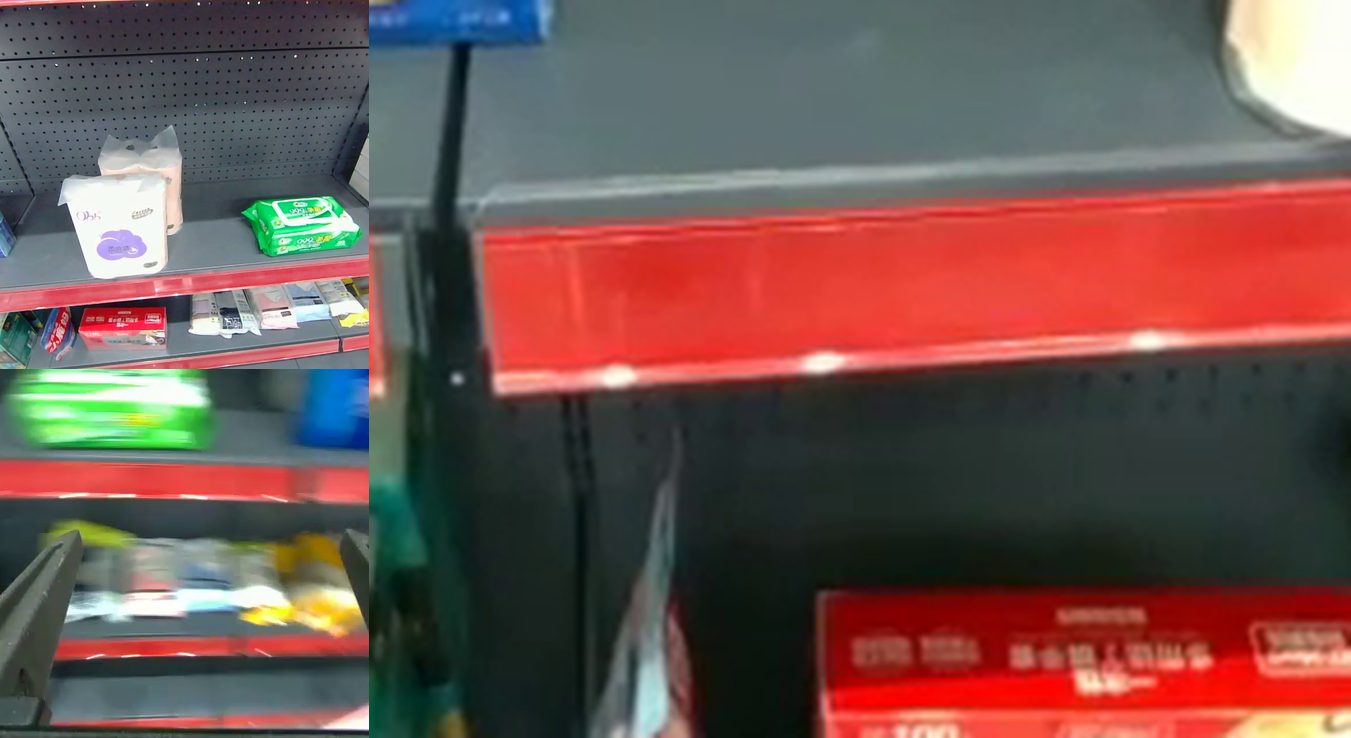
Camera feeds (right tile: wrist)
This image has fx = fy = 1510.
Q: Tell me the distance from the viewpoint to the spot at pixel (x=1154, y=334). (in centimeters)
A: 39.0
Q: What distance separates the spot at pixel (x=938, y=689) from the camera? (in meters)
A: 0.608
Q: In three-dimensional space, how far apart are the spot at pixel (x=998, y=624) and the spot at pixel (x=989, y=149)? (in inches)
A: 11.7
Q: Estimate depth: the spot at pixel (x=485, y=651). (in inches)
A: 28.4
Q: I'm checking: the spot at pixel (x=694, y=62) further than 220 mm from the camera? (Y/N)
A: Y
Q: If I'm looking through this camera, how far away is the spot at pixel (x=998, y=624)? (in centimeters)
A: 63.0
